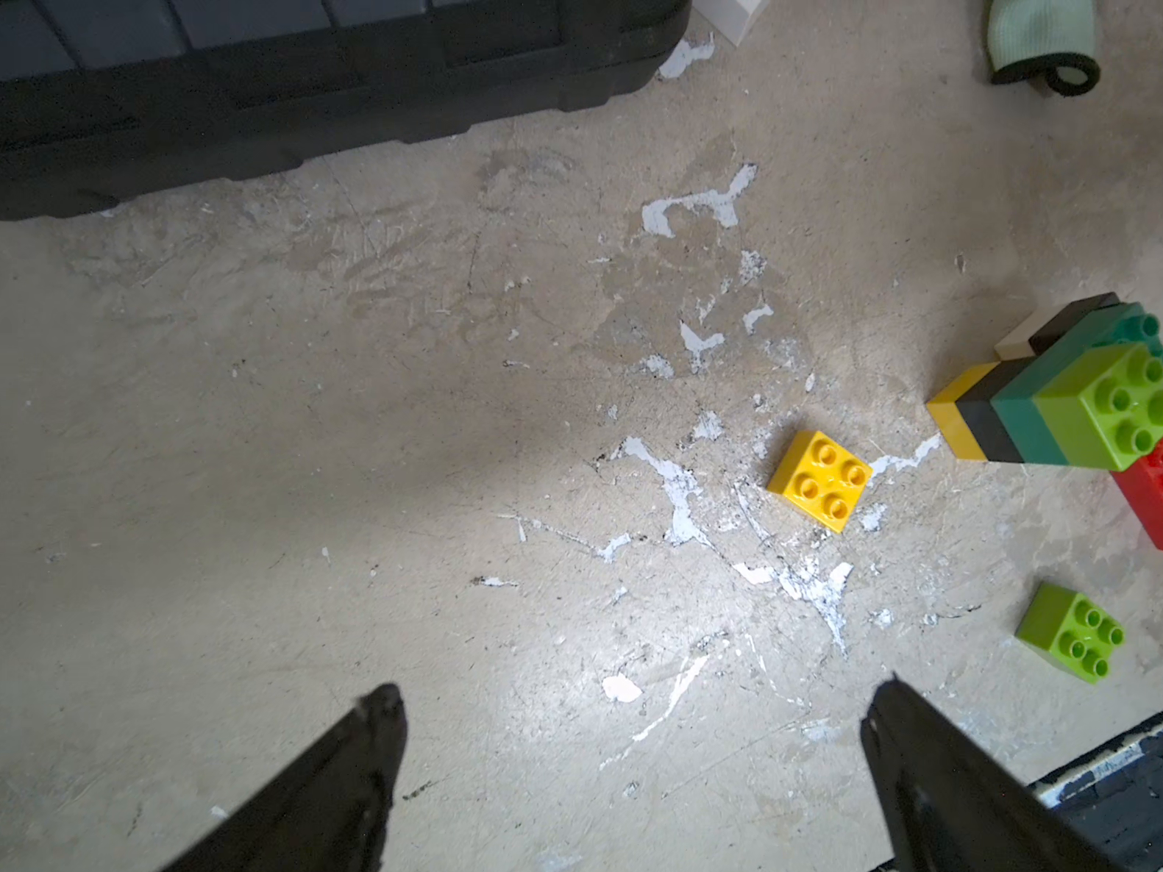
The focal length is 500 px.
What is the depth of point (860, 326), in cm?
24.3
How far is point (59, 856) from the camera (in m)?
0.189
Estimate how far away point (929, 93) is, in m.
0.250
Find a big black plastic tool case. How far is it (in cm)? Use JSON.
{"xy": [106, 99], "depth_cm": 14.0}
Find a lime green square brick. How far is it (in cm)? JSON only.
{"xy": [1067, 629], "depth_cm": 23.9}
